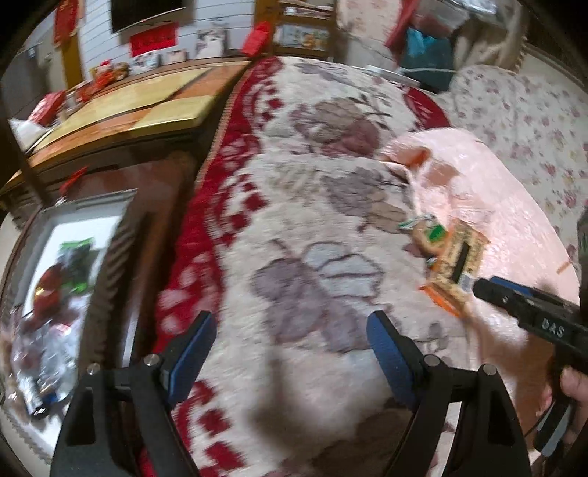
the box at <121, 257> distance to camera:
183 millimetres
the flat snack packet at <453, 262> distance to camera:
213 millimetres
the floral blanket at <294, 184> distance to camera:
290 millimetres
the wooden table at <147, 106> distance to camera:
435 millimetres
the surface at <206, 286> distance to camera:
203 millimetres
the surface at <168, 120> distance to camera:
368 millimetres
